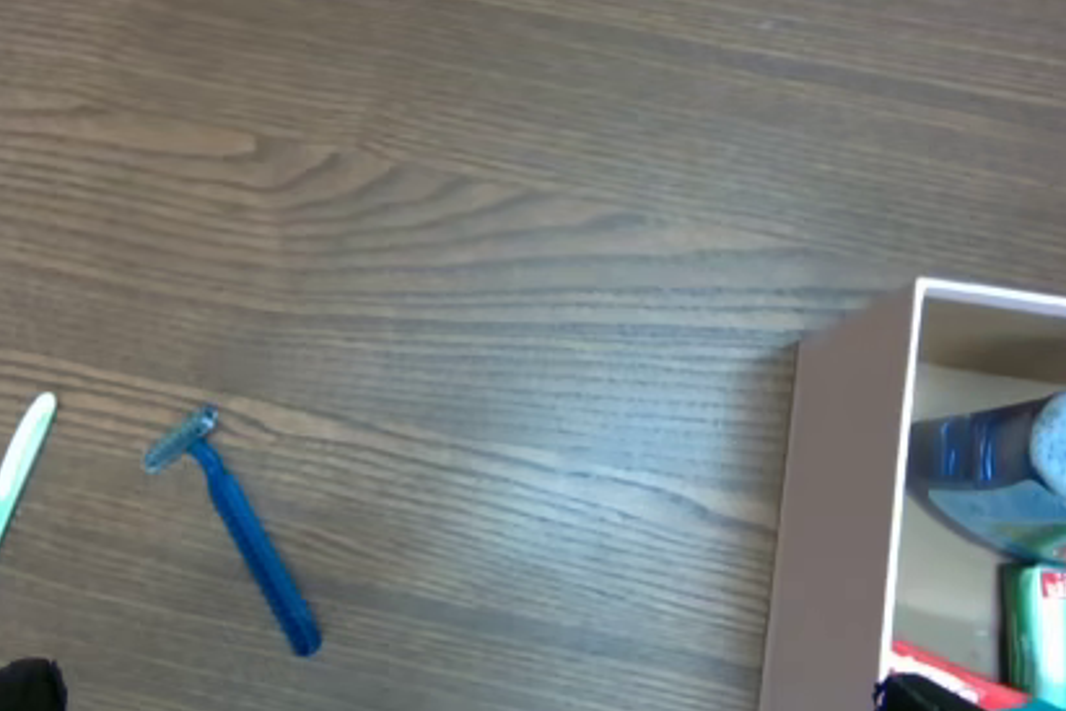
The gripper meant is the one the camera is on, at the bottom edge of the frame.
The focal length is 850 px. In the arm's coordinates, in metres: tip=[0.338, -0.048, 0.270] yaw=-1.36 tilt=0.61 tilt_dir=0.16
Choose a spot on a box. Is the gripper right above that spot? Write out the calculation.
Box: pixel (958, 346)
Spot straight below the gripper: (449, 578)
Error right in the image ≈ 0.209 m
Error up in the image ≈ 0.097 m
Image right, in the arm's axes = (cos(yaw), sin(yaw)) = (cos(-1.36), sin(-1.36)) = (0.209, -0.978)
Image up, in the arm's axes = (-sin(yaw), cos(yaw)) = (0.978, 0.209)
Move = error right × image right + error up × image up = 0.209 × (0.209, -0.978) + 0.097 × (0.978, 0.209) = (0.139, -0.184) m
Goal = tip + move = (0.338, -0.048) + (0.139, -0.184) = (0.477, -0.232) m
Length of the move = √(0.139² + (-0.184)²) = 0.231 m
Lined up (within 0.02 m)? 0.231 ≥ 0.02, so no
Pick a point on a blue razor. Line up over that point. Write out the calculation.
Blue razor: pixel (188, 439)
Spot straight below the gripper: (449, 578)
Error right in the image ≈ -0.115 m
Error up in the image ≈ 0.059 m
Image right, in the arm's axes = (cos(yaw), sin(yaw)) = (cos(-1.36), sin(-1.36)) = (0.209, -0.978)
Image up, in the arm's axes = (-sin(yaw), cos(yaw)) = (0.978, 0.209)
Move = error right × image right + error up × image up = -0.115 × (0.209, -0.978) + 0.059 × (0.978, 0.209) = (0.034, 0.125) m
Goal = tip + move = (0.338, -0.048) + (0.034, 0.125) = (0.372, 0.077) m
Length of the move = √(0.034² + 0.125²) = 0.130 m
Lined up to begin with (within 0.02 m)? 0.130 ≥ 0.02, so no
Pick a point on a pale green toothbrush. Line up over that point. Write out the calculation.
Pale green toothbrush: pixel (37, 419)
Spot straight below the gripper: (449, 578)
Error right in the image ≈ -0.183 m
Error up in the image ≈ 0.068 m
Image right, in the arm's axes = (cos(yaw), sin(yaw)) = (cos(-1.36), sin(-1.36)) = (0.209, -0.978)
Image up, in the arm's axes = (-sin(yaw), cos(yaw)) = (0.978, 0.209)
Move = error right × image right + error up × image up = -0.183 × (0.209, -0.978) + 0.068 × (0.978, 0.209) = (0.028, 0.193) m
Goal = tip + move = (0.338, -0.048) + (0.028, 0.193) = (0.366, 0.145) m
Length of the move = √(0.028² + 0.193²) = 0.195 m
Lined up to begin with (within 0.02 m)? 0.195 ≥ 0.02, so no
